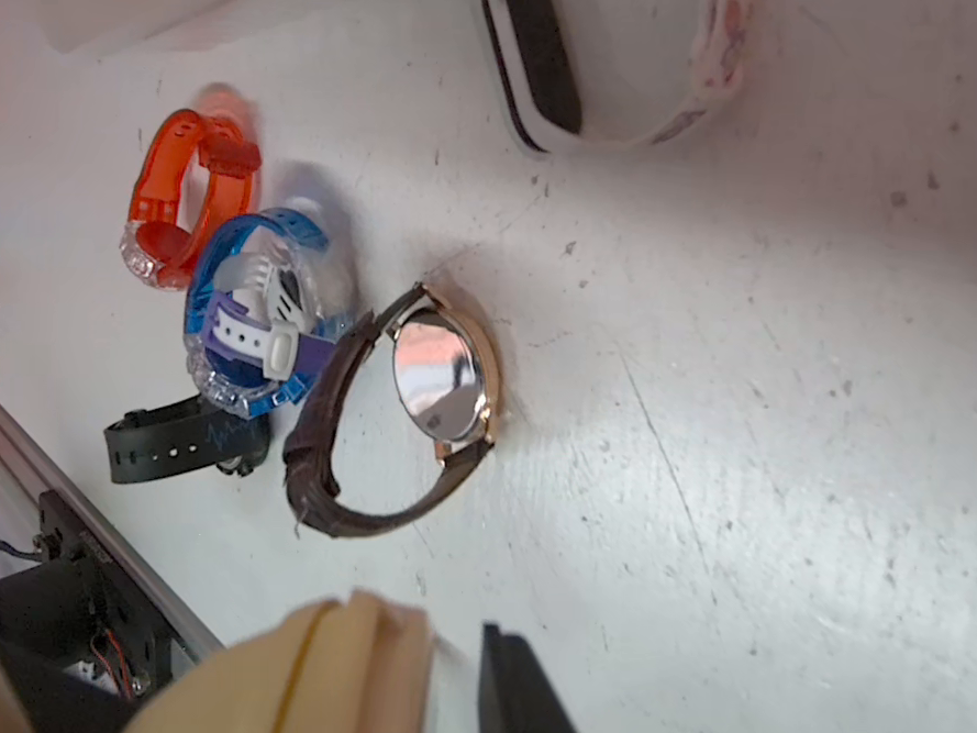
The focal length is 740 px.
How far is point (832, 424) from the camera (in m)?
0.157
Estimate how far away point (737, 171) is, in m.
0.166
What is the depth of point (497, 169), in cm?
21.7
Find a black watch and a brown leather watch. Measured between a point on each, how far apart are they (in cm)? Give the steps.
Black watch: at (170, 440), depth ≈ 29.5 cm
Brown leather watch: at (448, 371), depth ≈ 22.9 cm
Gap across the image ≈ 11.3 cm
Depth gap = 29.5 − 22.9 = 6.6 cm
Straight-line distance = √(gap across the image² + depth gap²) = √(11.3² + 6.6²) = 13.1 cm
